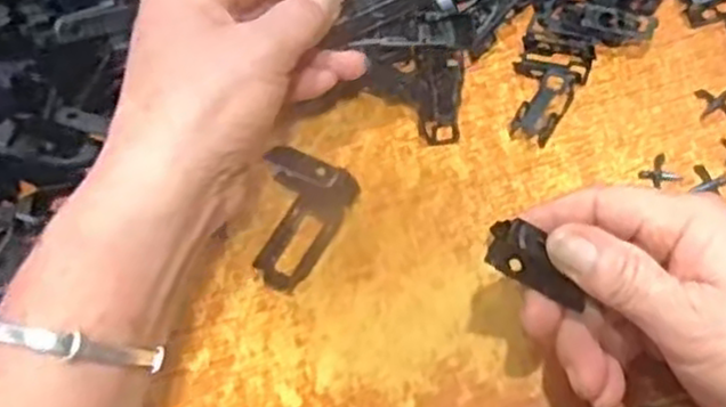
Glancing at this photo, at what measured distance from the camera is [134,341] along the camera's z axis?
0.299 metres

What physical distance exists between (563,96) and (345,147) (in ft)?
0.382

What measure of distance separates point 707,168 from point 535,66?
4.17 inches

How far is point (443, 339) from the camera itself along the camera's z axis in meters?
0.361

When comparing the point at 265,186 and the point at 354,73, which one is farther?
the point at 265,186

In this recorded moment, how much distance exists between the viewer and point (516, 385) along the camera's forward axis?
13.44 inches

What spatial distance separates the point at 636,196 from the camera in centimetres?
29.8

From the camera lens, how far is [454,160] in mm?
406

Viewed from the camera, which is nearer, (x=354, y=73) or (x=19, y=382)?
(x=19, y=382)

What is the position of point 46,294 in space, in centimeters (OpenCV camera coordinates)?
(-9.7, 2.7, 28.5)

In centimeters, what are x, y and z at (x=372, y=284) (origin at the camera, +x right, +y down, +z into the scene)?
(0.7, 3.6, 38.5)

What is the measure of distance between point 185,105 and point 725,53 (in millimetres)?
274

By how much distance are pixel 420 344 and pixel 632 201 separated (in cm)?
11.7

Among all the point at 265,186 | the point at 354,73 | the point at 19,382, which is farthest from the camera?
the point at 265,186

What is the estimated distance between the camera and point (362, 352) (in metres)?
0.368

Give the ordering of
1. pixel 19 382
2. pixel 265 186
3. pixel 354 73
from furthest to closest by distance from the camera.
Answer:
pixel 265 186, pixel 354 73, pixel 19 382

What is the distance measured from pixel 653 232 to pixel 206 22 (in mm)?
190

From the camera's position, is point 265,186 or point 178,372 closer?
point 178,372

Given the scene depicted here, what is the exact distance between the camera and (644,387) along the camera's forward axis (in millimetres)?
320

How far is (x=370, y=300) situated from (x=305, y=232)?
0.050 m

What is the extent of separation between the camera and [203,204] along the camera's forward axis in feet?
1.035

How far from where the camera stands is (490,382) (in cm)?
34.5

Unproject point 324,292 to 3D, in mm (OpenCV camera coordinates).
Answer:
(-15, 40, 389)
